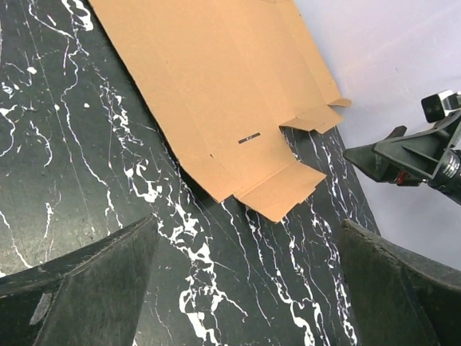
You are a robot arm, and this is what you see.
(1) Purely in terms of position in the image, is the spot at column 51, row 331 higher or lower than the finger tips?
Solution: lower
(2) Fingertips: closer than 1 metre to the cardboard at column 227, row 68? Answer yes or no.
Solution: yes
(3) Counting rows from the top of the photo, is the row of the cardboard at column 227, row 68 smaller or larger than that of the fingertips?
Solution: smaller
